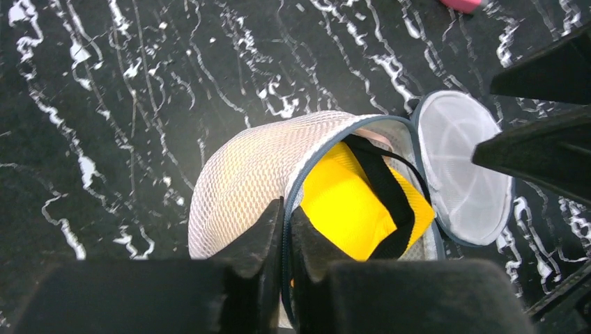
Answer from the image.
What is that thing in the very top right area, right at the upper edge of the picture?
It is a small pinkish-red object, only partly in view, and I can't tell exactly what it is.
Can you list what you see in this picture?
I see a pale mesh bag with grey trim, yellow and black material inside it, dark gripper parts, part of a pinkish-red object, and a black marbled surface with white veins.
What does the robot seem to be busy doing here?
It seems to be handling an open mesh bag that has fabric items inside, perhaps to load or unload it.
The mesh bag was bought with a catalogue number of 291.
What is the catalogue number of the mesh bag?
The mesh bag's catalogue number is 291.
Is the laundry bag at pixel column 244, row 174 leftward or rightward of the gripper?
Left.
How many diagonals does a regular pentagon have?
Five diagonals
